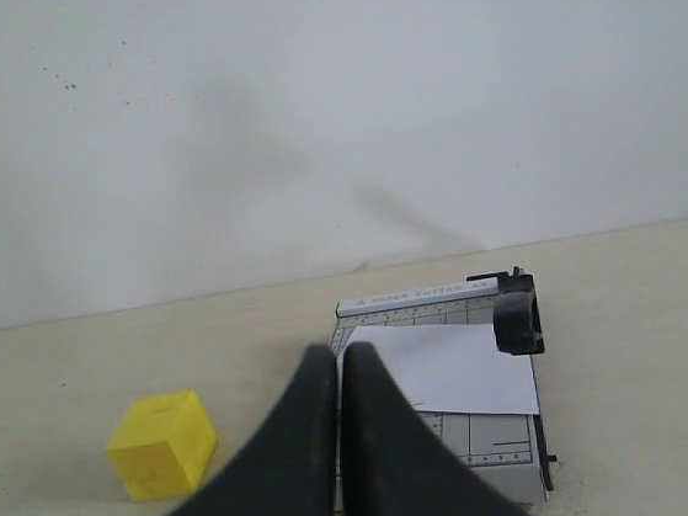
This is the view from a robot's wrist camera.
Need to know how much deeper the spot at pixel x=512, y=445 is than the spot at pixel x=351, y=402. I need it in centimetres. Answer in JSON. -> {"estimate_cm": 32.4}
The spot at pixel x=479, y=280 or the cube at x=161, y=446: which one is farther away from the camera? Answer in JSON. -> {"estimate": "spot at pixel x=479, y=280"}
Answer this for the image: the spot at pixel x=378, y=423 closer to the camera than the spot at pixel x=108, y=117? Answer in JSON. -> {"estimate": true}
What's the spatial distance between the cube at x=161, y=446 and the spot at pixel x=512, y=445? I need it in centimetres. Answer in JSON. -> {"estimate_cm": 27.6}
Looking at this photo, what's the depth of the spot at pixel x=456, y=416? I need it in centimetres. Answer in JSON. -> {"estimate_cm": 45.8}
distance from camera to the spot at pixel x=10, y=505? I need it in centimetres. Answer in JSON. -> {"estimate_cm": 59.6}
